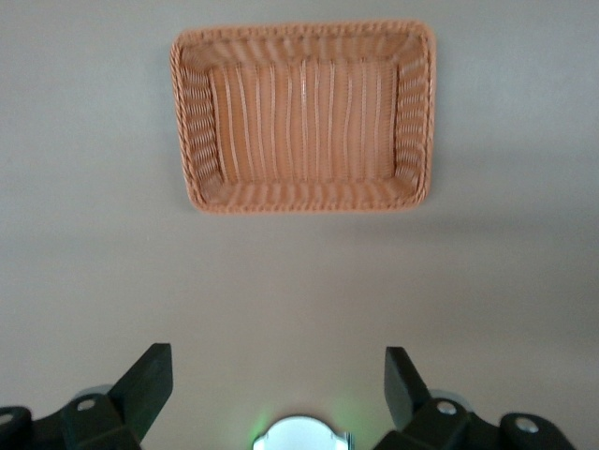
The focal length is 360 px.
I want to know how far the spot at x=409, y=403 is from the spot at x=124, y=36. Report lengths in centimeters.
60 cm.
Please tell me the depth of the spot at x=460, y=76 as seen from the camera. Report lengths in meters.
0.52 m.
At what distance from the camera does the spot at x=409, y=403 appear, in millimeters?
116 mm.
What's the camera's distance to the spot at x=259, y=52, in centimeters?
49 cm.
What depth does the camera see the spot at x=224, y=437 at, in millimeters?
726 mm.
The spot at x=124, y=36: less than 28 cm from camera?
No.
